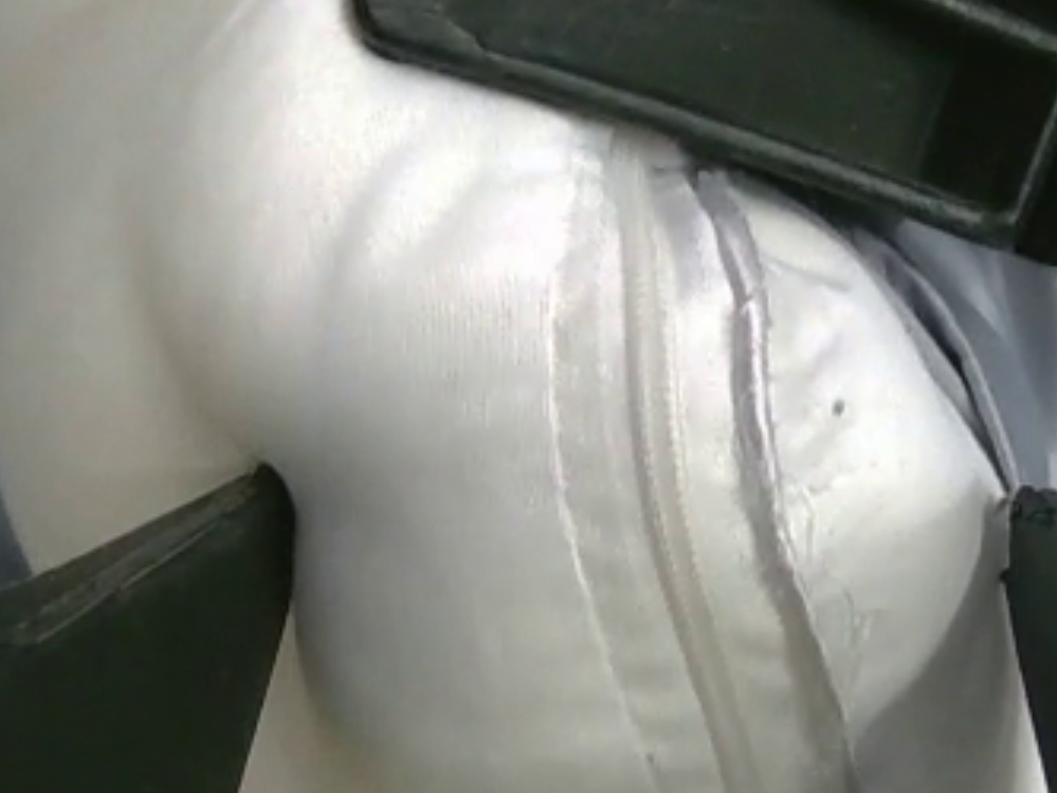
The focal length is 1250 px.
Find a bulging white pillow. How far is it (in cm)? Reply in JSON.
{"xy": [484, 388], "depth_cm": 11.5}
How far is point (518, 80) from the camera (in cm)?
12.1
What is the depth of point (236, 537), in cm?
12.9
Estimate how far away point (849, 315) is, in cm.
13.3
